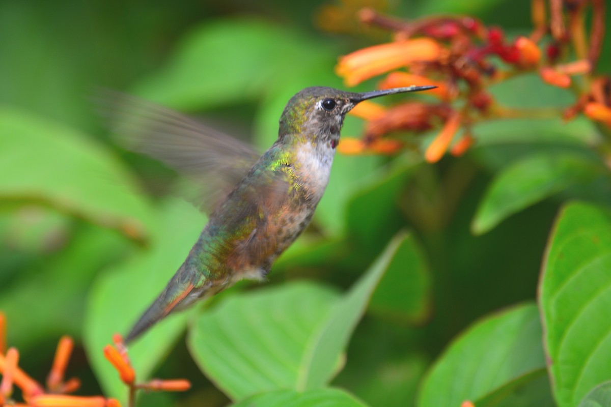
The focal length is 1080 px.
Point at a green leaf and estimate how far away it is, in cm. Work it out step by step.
Location: (281, 333)
Opposite edges: (202, 369), (408, 242)
Size in the image = √((408 − 202)² + (369 − 242)²) = 242 px
Physical size ≈ 6.2 cm
Depth = focal length × physical size ÷ size in the image = 1080 × 6.2 ÷ 242 = 27.7 cm
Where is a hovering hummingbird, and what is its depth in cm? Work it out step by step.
Location: (244, 189)
Opposite edges: (125, 340), (410, 86)
Size in the image = √((410 − 125)² + (340 − 86)²) = 382 px
Physical size ≈ 8.3 cm
Depth = focal length × physical size ÷ size in the image = 1080 × 8.3 ÷ 382 = 23.5 cm
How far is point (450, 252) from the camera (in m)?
0.342
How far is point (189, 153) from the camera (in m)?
0.243
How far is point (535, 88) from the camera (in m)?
0.314
